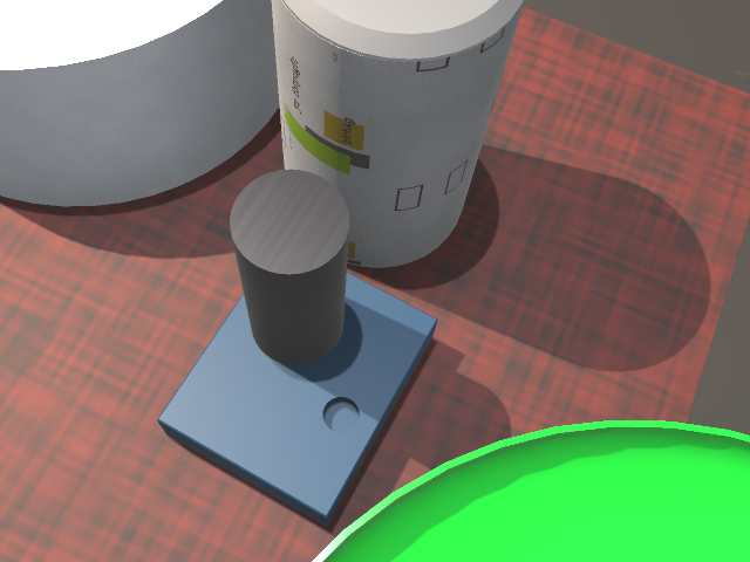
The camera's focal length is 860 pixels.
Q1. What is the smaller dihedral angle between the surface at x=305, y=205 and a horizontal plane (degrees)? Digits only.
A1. 0

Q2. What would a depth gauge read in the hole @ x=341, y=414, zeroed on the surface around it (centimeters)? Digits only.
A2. 0.5

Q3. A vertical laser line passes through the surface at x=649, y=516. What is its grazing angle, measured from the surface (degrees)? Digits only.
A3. 66

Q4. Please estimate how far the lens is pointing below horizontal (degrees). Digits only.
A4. 65

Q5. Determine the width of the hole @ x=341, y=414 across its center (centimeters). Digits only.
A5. 1.1

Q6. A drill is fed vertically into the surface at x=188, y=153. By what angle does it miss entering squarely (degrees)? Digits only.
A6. 89

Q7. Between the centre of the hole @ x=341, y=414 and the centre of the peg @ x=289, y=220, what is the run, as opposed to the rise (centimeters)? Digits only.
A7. 3.4

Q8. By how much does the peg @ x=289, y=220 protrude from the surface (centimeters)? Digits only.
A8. 6.9

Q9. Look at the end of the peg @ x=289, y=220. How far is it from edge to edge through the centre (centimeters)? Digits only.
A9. 3.0

